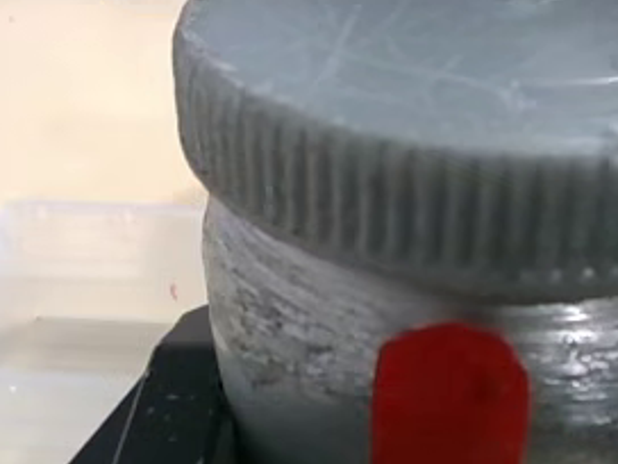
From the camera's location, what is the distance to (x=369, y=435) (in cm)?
6.0

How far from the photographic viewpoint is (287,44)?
0.209 ft

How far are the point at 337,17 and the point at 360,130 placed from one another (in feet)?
0.057

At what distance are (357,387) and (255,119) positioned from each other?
0.062 ft

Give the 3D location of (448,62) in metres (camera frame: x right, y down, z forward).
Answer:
(0.010, -0.012, 0.061)

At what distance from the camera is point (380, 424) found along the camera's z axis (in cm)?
5.9

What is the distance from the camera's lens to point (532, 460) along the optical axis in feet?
0.189

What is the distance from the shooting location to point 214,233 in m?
0.066

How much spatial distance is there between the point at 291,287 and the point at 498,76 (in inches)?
0.78

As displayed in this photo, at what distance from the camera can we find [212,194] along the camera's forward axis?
64 mm

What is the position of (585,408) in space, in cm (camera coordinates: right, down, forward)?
(1.8, 1.1, 5.6)

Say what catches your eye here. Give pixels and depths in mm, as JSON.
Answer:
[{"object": "lid", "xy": [505, 98], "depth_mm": 57}, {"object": "box", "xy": [39, 342], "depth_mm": 327}]

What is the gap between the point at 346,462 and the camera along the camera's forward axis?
6.2cm

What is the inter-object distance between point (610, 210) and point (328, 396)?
0.023 m

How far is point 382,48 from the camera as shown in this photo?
0.063 metres
